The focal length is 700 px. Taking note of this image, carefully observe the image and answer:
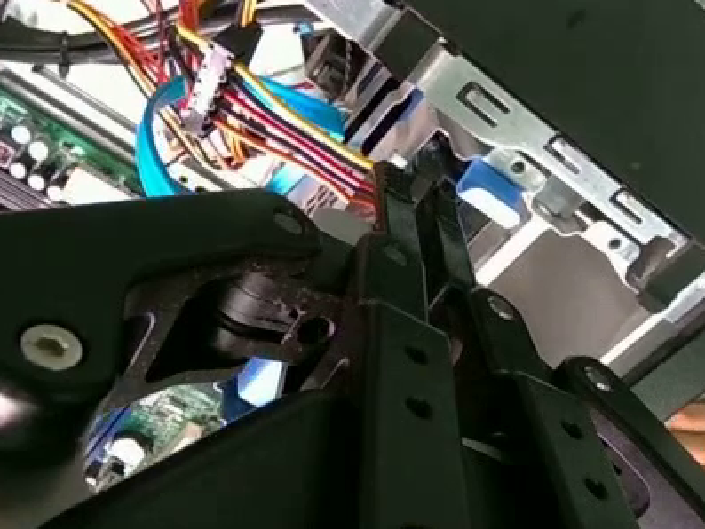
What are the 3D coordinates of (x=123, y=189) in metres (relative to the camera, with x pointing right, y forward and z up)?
(-0.105, 0.323, 0.035)

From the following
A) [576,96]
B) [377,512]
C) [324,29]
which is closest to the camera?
[377,512]

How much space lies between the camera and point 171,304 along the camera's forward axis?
0.097m

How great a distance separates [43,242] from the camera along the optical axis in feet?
0.270

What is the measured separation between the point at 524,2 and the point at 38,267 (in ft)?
0.339

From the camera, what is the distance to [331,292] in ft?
0.375

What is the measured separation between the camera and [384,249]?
0.122 m

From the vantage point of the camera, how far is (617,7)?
0.137 meters

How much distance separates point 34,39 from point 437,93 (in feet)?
0.538

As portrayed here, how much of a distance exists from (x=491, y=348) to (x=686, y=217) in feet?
0.250

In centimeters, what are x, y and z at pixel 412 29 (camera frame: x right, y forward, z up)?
(1.2, 14.3, 4.8)

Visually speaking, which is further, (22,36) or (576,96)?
(22,36)

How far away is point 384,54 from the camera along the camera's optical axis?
14.6cm

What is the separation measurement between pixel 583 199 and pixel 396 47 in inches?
2.77

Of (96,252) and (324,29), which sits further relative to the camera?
(324,29)

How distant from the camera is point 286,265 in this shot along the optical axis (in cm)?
10.9

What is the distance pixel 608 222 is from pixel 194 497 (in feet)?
0.465

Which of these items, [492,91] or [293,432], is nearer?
[293,432]

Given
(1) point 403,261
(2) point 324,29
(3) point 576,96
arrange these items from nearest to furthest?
(1) point 403,261, (3) point 576,96, (2) point 324,29

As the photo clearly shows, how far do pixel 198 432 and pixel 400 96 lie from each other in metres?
0.265

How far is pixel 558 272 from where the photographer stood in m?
0.265

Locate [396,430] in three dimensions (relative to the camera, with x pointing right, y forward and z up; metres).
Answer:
(0.005, 0.078, -0.018)

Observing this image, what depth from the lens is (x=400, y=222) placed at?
0.136 metres
